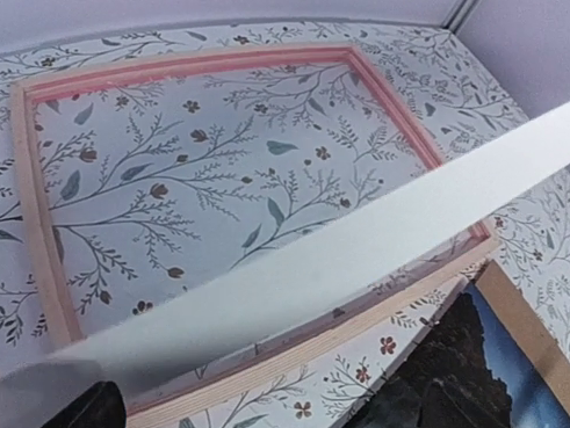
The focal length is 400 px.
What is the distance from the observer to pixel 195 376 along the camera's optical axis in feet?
0.84

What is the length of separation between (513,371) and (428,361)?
11.3cm

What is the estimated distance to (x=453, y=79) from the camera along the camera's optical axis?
0.59 metres

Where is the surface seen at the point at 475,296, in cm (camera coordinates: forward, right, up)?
(36.1, 19.1, -8.3)

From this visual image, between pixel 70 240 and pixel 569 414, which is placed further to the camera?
pixel 569 414

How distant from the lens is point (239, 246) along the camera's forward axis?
31.9 cm

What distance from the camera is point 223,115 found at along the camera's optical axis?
1.274ft

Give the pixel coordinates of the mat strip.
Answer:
(368, 248)

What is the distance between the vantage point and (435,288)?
33.7 cm

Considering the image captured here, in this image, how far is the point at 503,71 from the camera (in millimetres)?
698

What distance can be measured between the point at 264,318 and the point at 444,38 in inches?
29.42

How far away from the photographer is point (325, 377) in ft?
0.93

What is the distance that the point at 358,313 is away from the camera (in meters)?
0.30

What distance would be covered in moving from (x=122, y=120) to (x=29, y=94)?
0.10 metres

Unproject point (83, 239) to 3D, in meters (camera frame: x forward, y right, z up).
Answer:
(0.278, -0.156, -0.020)

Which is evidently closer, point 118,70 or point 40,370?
point 40,370

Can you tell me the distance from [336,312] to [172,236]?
14.6cm

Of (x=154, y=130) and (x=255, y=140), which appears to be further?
(x=255, y=140)
